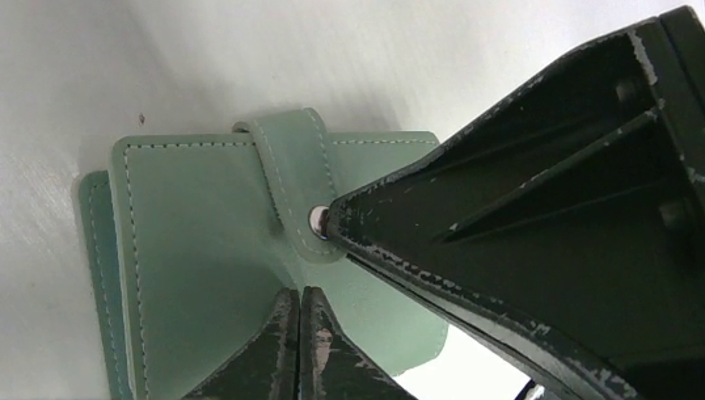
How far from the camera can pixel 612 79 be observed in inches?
4.54

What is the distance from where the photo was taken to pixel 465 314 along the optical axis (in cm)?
11.2

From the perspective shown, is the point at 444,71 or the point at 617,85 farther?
the point at 444,71

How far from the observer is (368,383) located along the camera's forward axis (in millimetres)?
84

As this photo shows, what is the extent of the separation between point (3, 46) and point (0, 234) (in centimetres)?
4.0

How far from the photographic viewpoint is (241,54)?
0.153m

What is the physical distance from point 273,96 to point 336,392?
100 mm

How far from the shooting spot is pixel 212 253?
5.79 inches

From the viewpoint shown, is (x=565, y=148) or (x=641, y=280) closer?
(x=641, y=280)

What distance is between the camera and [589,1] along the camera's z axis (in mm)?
255

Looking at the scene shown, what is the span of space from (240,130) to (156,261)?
0.042 metres

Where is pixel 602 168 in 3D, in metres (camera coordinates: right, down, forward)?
(0.043, -0.005, 0.102)

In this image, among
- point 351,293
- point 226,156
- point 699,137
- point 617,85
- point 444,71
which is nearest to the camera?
point 699,137

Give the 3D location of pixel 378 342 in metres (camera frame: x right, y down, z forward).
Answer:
(0.007, 0.044, 0.174)

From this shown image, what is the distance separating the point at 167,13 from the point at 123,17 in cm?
1.1

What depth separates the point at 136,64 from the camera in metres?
0.135

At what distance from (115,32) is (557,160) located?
0.103m

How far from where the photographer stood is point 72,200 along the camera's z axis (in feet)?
0.416

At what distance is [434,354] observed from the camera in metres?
0.187

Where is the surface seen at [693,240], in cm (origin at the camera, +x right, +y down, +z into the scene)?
(5.2, 0.6, 9.0)

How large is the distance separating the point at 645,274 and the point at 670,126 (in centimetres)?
2.3

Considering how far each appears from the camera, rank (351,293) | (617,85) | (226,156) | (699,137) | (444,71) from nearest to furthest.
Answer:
(699,137)
(617,85)
(226,156)
(351,293)
(444,71)

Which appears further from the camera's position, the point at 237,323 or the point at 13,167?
the point at 237,323
